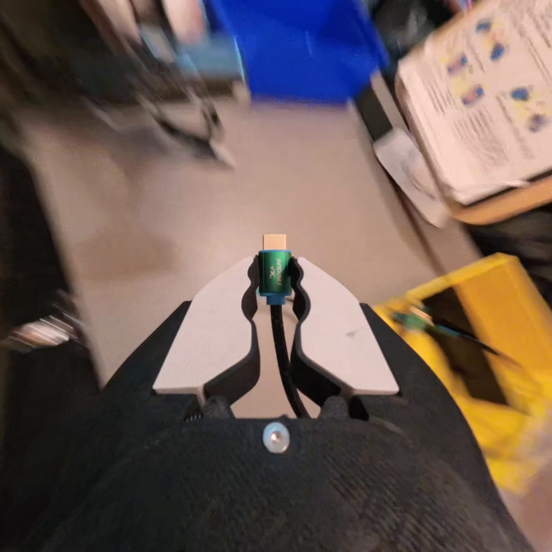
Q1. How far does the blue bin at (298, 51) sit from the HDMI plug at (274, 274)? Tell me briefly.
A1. About 403 millimeters.

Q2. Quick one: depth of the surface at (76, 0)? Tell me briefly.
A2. Somewhere near 219 millimeters.

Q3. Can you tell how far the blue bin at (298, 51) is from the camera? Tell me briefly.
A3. Somewhere near 348 millimeters.

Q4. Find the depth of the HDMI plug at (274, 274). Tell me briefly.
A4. Around 129 millimeters.

